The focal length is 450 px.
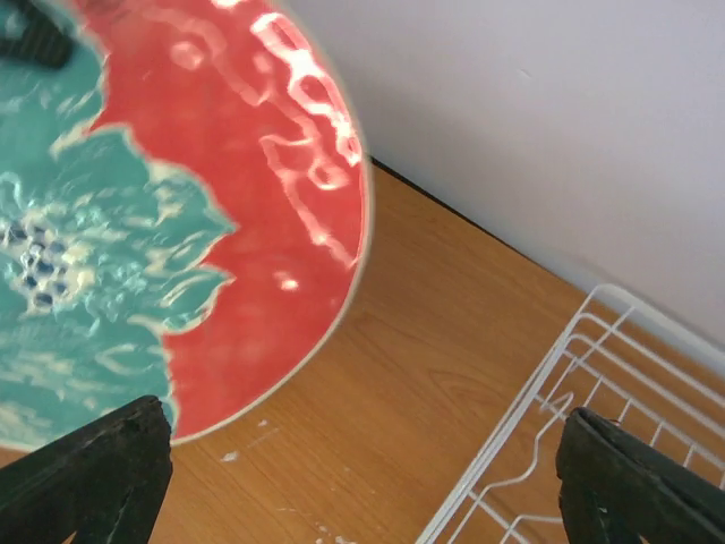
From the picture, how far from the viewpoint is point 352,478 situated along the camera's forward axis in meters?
0.376

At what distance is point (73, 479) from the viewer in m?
0.062

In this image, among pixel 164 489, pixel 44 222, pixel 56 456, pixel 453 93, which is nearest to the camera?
pixel 56 456

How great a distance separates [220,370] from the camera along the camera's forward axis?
0.641ft

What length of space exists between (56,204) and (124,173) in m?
0.030

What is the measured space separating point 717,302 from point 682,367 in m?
0.085

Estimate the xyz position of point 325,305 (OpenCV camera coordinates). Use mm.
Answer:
(-17, 16, 202)

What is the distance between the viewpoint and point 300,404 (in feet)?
1.343

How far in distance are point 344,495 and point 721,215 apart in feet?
1.308

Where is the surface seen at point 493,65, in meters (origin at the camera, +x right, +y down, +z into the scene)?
(0.130, -0.202, 0.435)

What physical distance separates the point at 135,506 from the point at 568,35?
438 mm

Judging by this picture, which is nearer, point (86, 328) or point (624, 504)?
point (624, 504)

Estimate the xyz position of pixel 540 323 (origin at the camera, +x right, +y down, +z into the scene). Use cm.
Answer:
(19.5, 5.9, 48.2)

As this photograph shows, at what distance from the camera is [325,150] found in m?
0.208

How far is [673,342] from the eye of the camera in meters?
0.479

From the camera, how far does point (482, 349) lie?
458 mm

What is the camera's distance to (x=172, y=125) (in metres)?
0.201

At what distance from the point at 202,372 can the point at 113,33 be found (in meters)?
0.150

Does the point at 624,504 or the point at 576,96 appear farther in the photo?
the point at 576,96

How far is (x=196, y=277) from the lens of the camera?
204 millimetres

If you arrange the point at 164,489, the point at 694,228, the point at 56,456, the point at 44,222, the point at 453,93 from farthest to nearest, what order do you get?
the point at 453,93 → the point at 694,228 → the point at 44,222 → the point at 164,489 → the point at 56,456

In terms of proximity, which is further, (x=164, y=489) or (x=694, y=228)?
(x=694, y=228)

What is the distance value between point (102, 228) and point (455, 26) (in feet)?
1.284
